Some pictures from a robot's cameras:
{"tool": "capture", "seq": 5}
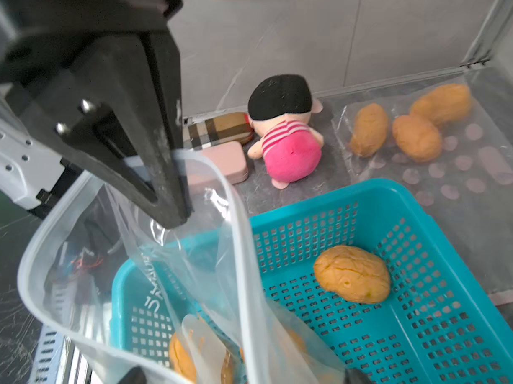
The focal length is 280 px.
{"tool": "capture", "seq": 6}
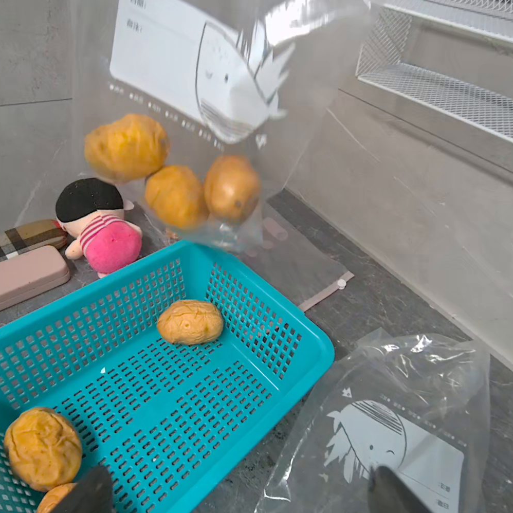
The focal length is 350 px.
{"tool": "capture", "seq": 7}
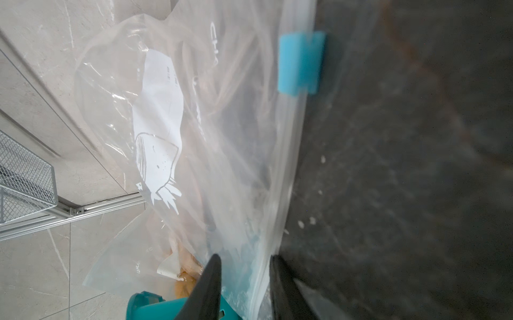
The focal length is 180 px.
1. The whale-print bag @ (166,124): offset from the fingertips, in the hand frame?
left: 3.0 in, up: 1.6 in, forward: 4.0 in
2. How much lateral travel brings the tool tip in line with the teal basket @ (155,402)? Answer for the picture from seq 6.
left: 4.7 in
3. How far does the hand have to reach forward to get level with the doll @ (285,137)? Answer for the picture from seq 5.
~15.2 in
